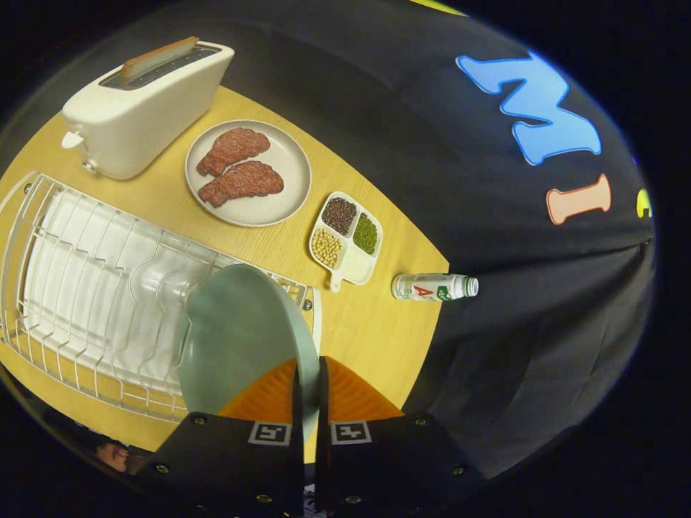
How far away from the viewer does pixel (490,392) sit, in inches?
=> That's 25.8 inches.
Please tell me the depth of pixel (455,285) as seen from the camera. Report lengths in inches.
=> That's 16.2 inches.
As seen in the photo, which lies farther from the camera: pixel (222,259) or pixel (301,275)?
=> Pixel (301,275), it's more distant.
